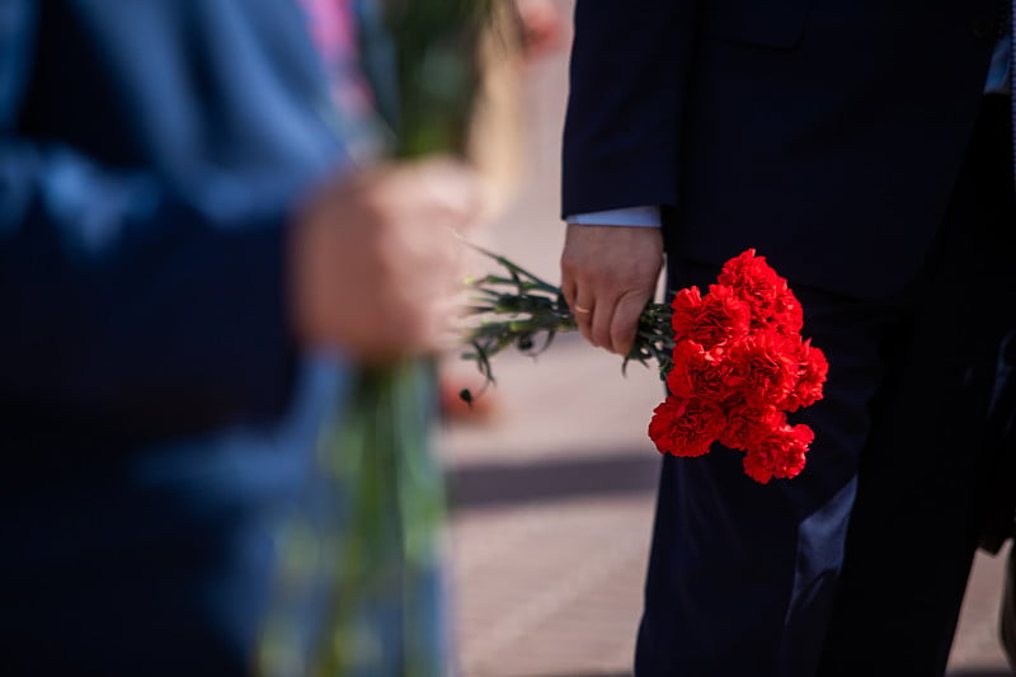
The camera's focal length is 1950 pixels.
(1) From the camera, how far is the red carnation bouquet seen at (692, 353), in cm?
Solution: 168.8 centimetres.
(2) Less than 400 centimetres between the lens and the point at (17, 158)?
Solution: Yes.
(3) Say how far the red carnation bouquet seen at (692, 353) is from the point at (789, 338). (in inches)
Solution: 3.4 inches.
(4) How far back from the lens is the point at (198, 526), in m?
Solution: 1.703 metres.
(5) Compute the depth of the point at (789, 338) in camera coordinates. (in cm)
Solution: 169.2 centimetres.
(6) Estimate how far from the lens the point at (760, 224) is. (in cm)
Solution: 186.7 centimetres.
